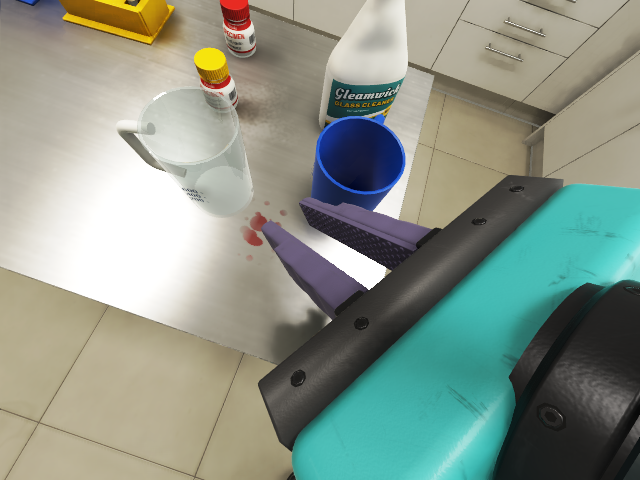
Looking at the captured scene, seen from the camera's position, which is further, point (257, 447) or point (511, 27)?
point (511, 27)

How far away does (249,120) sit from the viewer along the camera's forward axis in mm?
401

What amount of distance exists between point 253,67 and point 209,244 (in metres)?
0.318

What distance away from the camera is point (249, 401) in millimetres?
1024

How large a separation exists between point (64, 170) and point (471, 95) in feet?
6.576

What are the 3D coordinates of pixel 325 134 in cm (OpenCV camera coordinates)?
(0.6, -10.6, 25.7)

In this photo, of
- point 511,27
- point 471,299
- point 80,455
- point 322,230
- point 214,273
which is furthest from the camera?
point 511,27

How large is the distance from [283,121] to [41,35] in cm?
40.9

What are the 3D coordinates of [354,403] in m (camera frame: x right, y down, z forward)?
(0.008, 0.039, 0.060)

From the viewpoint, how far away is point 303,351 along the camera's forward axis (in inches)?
3.08

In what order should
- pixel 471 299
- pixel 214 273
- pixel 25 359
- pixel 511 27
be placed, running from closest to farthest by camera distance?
pixel 471 299 < pixel 214 273 < pixel 25 359 < pixel 511 27

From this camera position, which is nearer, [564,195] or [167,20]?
[564,195]

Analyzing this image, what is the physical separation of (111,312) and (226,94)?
113.5 centimetres

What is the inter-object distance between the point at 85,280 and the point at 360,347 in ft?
1.233

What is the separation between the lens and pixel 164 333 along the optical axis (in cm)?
106.3

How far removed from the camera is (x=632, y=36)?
43.71 inches

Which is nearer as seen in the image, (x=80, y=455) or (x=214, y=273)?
(x=214, y=273)

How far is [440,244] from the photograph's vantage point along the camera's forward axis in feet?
0.303

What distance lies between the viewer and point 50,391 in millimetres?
962

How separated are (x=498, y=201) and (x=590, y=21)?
5.806 feet

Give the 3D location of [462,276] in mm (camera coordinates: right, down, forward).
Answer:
(44, 11, 79)

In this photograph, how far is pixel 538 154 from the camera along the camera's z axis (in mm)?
1522

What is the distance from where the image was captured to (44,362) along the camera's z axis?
3.238 feet
